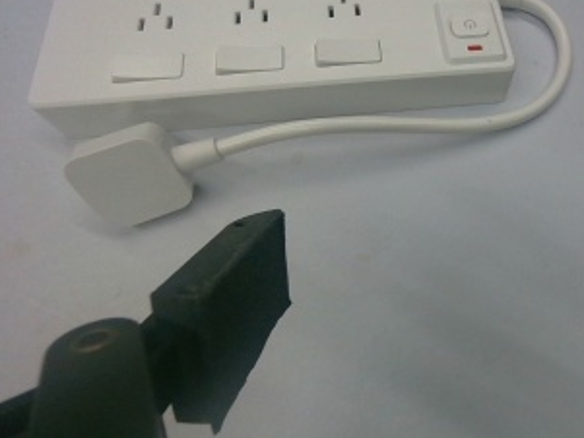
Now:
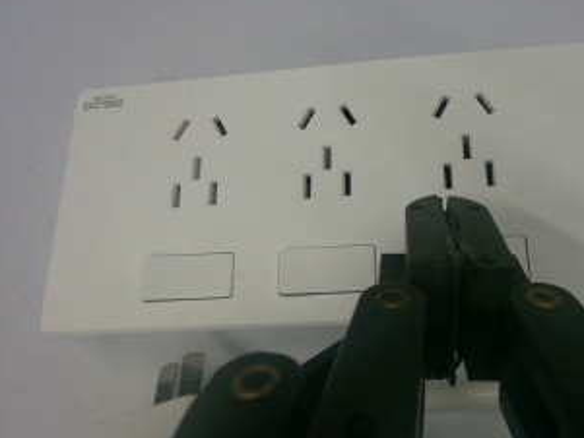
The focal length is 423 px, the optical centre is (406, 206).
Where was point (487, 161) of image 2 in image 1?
[356, 4]
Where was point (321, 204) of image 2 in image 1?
[247, 26]
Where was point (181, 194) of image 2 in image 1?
[145, 23]
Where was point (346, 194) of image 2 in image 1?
[264, 21]
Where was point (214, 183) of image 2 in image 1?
[170, 17]
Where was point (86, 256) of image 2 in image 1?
[67, 59]
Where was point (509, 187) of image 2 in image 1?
[369, 16]
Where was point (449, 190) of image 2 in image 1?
[331, 18]
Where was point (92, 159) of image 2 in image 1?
[73, 4]
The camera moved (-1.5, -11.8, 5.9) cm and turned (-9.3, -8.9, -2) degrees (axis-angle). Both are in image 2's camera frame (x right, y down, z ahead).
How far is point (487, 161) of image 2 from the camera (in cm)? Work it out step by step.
Same point in image 1: (356, 4)
Lens distortion: small
Corrected for the turn = (356, 4) rotated by (9.3, 8.9, 2) degrees = (429, -88)
Shift in y = -88 − 161 = -249 px
Pixels from centre = -88 − 206 = -294 px
Depth = (focal length × move down − pixels from centre × move ahead) / shift = (423 × (-11.8) − (-294) × 5.9) / (-249) = (-4991.4 − (-1734.6)) / (-249) = -3256.8 / (-249) = 13.1 cm
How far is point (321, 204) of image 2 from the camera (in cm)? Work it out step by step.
Same point in image 1: (247, 26)
Lens distortion: small
Corrected for the turn = (247, 26) rotated by (9.3, 8.9, 2) degrees = (316, -56)
Shift in y = -56 − 204 = -260 px
Pixels from centre = -56 − 206 = -262 px
Depth = (focal length × move down − pixels from centre × move ahead) / shift = (423 × (-11.8) − (-262) × 5.9) / (-260) = (-4991.4 − (-1545.8)) / (-260) = -3445.6 / (-260) = 13.3 cm
